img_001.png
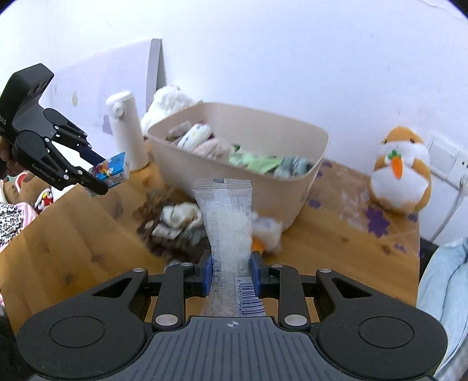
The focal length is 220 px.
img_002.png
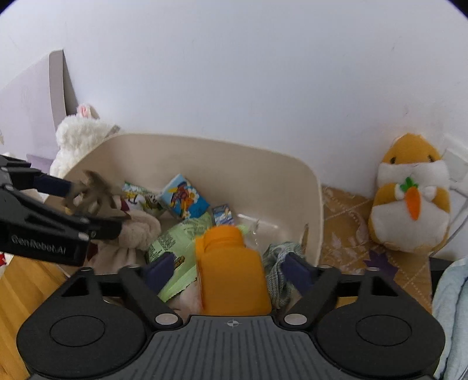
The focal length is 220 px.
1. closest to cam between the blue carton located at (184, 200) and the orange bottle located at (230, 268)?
The orange bottle is in front.
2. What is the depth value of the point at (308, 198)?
216 millimetres or so.
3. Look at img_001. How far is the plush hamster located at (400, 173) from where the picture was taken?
I'd estimate 304 millimetres.
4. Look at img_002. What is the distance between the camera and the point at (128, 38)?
About 273 millimetres from the camera.
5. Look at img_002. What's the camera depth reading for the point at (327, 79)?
Depth: 243 millimetres.
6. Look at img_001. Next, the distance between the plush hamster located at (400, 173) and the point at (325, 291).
Close to 361 millimetres.
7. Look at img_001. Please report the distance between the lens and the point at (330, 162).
About 484 millimetres from the camera.
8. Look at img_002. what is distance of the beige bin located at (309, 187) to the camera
Approximately 213 millimetres.
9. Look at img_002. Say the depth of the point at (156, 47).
Close to 279 millimetres.
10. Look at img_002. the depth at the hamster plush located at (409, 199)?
Its depth is about 208 millimetres.
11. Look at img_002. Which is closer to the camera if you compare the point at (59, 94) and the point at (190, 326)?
Going with the point at (190, 326).
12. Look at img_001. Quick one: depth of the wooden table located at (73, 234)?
I'd estimate 331 millimetres.
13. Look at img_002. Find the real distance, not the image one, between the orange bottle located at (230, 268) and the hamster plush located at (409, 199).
I get 234 millimetres.
